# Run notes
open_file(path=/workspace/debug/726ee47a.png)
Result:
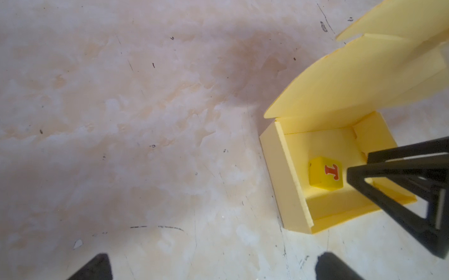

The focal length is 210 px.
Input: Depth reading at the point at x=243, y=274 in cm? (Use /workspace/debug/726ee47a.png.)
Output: The point at x=243, y=274 sits about 20.1 centimetres away.
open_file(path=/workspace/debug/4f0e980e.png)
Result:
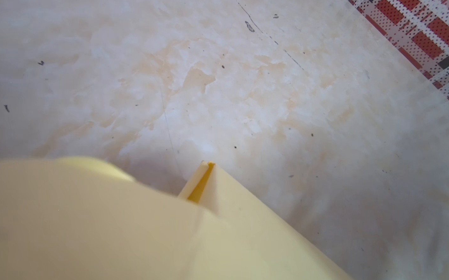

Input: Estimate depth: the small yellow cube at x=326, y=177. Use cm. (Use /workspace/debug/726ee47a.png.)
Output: It's roughly 24.1 centimetres from the lens.
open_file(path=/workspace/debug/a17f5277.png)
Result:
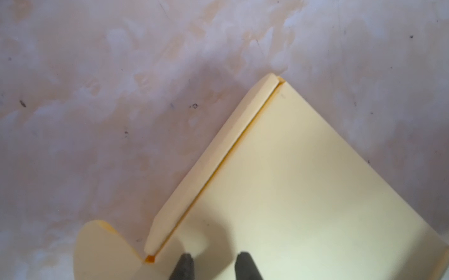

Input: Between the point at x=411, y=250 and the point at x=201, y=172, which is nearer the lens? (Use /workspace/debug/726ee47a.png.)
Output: The point at x=201, y=172 sits closer.
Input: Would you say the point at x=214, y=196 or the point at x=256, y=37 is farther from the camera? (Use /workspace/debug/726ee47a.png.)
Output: The point at x=256, y=37 is deeper.
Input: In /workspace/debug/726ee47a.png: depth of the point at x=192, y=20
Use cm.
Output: The camera is 29.5 centimetres from the point at x=192, y=20.
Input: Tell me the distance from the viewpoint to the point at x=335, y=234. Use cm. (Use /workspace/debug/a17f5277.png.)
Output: About 11.4 centimetres.
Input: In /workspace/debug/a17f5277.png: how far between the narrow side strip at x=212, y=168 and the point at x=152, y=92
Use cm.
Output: Looks like 6.7 centimetres.
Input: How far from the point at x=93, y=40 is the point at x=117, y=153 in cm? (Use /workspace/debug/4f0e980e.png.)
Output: Roughly 12.1 centimetres.
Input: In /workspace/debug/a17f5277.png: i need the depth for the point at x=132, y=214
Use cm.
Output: 13.4 centimetres.
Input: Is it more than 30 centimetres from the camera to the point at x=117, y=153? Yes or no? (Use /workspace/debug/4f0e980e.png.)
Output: No.
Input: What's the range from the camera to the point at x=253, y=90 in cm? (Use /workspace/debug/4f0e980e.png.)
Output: Depth: 26.5 centimetres.
